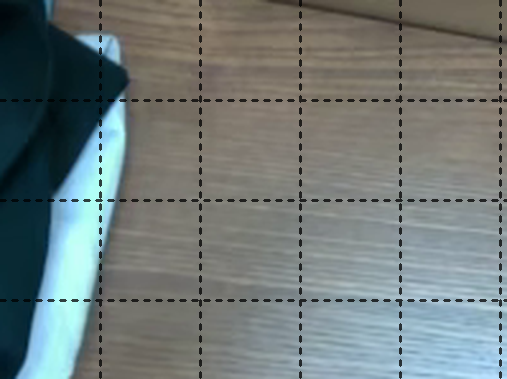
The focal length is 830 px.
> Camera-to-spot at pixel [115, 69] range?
0.434 meters.
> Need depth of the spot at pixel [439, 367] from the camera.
0.429 meters.
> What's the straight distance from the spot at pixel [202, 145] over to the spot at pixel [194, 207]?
0.035 meters.
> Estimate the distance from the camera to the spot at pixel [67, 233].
0.404 meters.
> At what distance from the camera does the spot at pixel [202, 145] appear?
0.472 meters.
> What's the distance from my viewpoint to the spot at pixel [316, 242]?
0.453 meters.
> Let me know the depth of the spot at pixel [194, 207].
0.461 meters.
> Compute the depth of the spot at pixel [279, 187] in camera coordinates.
0.463 meters.
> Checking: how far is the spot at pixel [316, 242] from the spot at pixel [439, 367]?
0.094 meters.
